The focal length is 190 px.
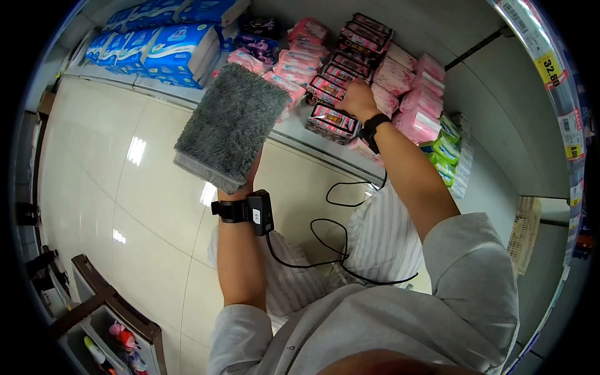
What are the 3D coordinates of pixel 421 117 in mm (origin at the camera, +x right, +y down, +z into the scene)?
(288, -175, 400)

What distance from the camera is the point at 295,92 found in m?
0.495

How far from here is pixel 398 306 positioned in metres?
0.202

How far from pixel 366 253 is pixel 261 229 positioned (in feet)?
0.888

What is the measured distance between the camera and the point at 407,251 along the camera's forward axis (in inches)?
14.45

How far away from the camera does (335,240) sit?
76.4 centimetres

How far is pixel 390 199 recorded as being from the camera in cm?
38.7

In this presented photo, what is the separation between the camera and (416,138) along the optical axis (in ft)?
1.459

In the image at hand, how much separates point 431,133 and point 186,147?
525mm

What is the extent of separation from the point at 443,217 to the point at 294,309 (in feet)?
1.245

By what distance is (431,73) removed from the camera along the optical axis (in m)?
0.406

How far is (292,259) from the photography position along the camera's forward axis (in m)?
0.414

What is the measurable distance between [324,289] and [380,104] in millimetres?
556

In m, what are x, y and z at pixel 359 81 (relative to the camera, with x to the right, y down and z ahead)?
(0.125, -0.257, 0.406)

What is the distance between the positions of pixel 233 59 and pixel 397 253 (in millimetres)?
725

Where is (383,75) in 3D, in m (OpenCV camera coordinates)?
(0.209, -0.306, 0.432)

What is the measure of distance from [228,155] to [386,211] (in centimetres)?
32.8

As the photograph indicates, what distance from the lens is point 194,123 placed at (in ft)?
0.775
